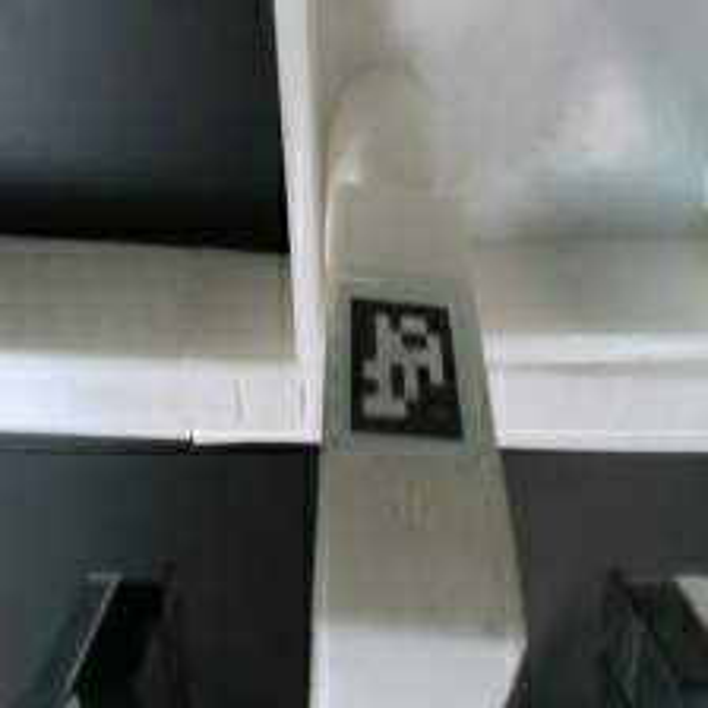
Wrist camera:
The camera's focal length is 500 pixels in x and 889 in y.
Prompt: How far does the spot at (244, 598) lie from the point of view of this shot? Round it. Write numbers in words.
Response: twenty-six centimetres

Prompt: does the camera sit more than 30 centimetres from the spot at (279, 238)
Write 1 for yes and 0 for no.
Response: 0

Prompt: Camera distance of the spot at (71, 77)? Round it. Write numbers in words.
Response: fourteen centimetres

